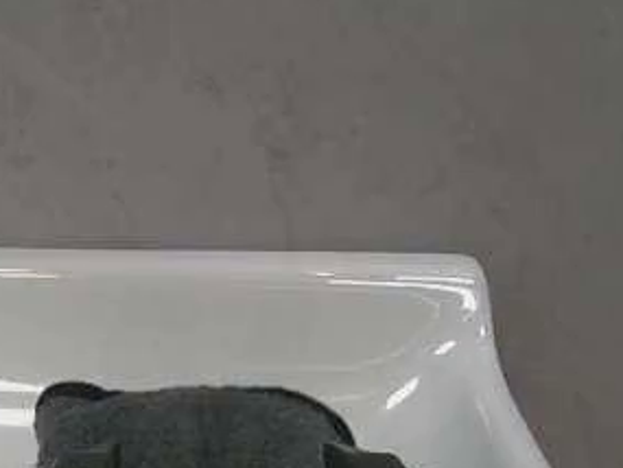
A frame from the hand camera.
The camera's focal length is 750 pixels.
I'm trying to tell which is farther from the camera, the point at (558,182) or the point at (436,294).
The point at (558,182)
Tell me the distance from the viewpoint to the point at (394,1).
Approximately 30.5 centimetres
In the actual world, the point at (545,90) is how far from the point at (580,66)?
Approximately 1.6 centimetres
